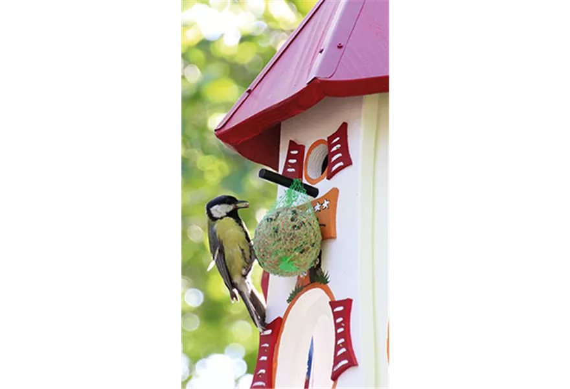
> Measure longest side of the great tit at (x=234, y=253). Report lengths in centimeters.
Approximately 14.3 centimeters.
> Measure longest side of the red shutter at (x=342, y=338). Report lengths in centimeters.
Approximately 7.1 centimeters.
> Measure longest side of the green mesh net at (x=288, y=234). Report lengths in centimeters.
Approximately 8.9 centimeters.
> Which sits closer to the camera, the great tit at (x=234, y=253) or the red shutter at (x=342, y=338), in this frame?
The red shutter is in front.
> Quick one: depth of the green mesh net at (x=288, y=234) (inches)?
Estimated at 41.7 inches.
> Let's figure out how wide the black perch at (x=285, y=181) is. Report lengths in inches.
About 0.4 inches, judging by the image.
